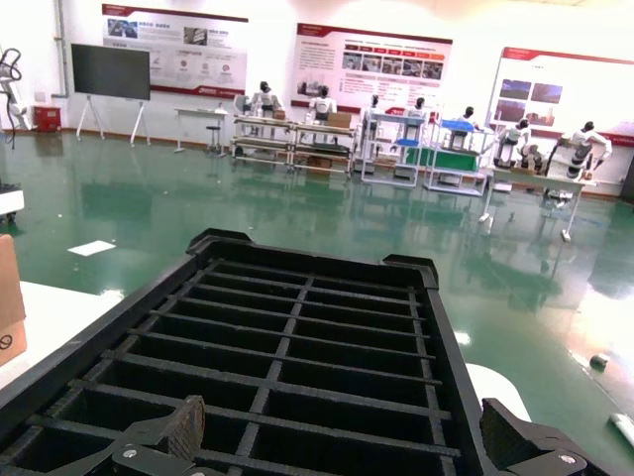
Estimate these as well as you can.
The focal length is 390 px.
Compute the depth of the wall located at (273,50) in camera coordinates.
Along the camera's viewing axis, the wall located at (273,50) is 607.9 cm out.
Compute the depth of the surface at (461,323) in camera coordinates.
Along the camera's viewing axis, the surface at (461,323) is 231.5 cm out.
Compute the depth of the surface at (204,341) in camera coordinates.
Along the camera's viewing axis, the surface at (204,341) is 41.1 cm out.
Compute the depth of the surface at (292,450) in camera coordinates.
Along the camera's viewing axis, the surface at (292,450) is 29.2 cm out.
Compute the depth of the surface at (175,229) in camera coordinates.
Along the camera's viewing axis, the surface at (175,229) is 319.1 cm out.
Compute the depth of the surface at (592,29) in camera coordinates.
Along the camera's viewing axis, the surface at (592,29) is 542.3 cm out.
